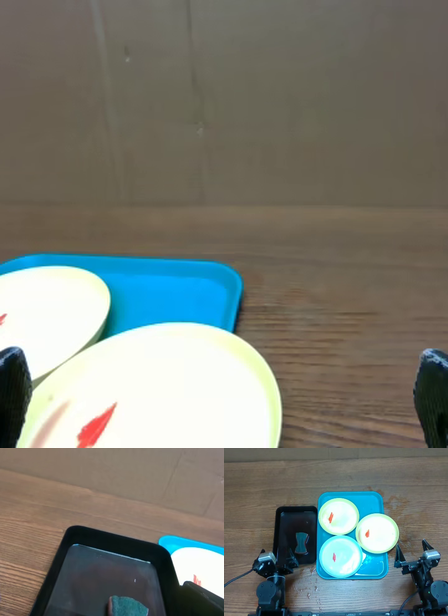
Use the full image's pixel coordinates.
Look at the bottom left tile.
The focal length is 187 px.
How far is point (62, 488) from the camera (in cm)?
58.3
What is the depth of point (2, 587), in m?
0.261
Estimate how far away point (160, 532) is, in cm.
46.6
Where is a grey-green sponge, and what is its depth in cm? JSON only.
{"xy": [128, 609], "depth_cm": 23.4}
